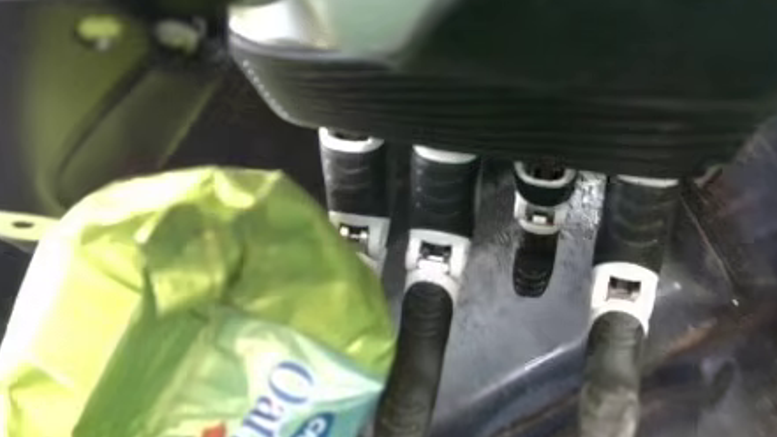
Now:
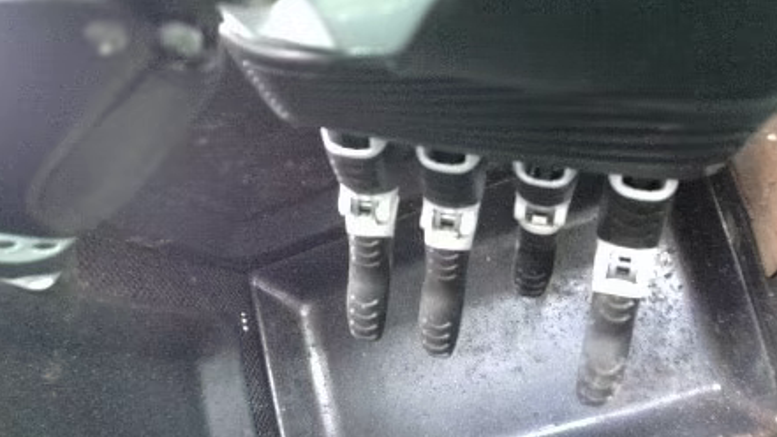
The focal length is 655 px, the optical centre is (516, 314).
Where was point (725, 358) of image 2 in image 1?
[678, 259]
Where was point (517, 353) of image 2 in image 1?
[499, 298]
